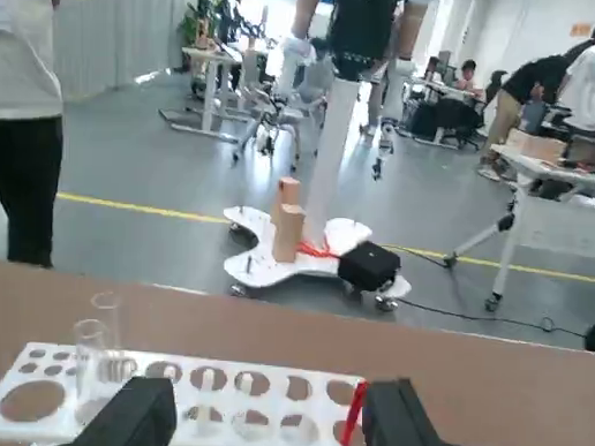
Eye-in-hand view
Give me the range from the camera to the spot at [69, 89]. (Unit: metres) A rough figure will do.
4.5 metres.
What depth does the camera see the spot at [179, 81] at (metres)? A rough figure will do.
7.4 metres.
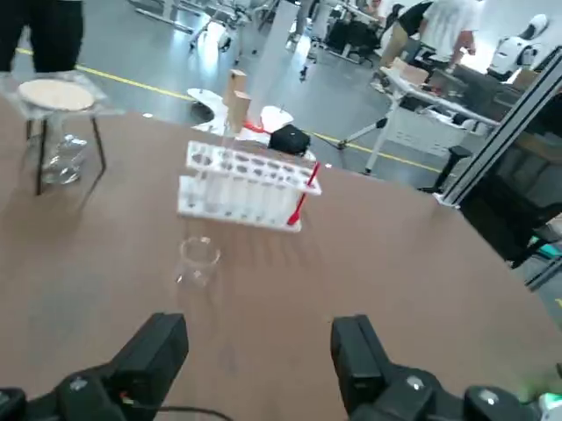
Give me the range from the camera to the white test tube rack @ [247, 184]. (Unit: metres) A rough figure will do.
0.6 metres.
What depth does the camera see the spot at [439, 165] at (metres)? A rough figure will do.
3.7 metres.
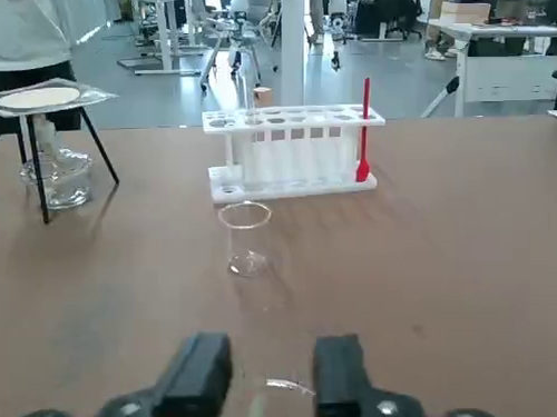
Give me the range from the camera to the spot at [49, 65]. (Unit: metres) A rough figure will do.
1.4 metres.
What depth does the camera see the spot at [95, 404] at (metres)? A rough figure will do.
0.3 metres.
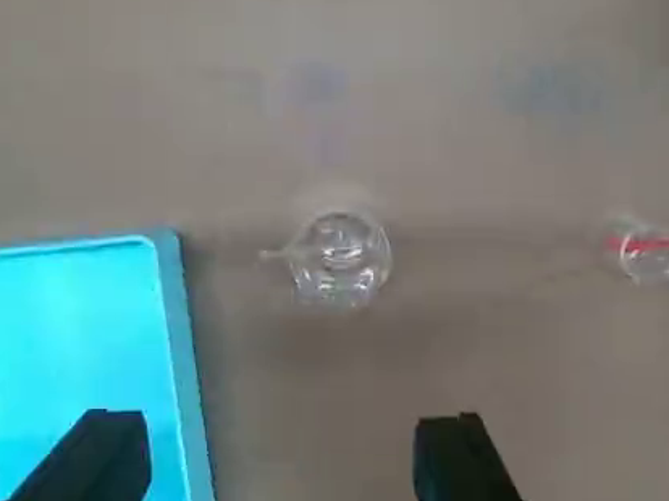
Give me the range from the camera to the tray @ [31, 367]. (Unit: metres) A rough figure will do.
0.6 metres.
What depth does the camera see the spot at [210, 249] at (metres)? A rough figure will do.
0.6 metres.
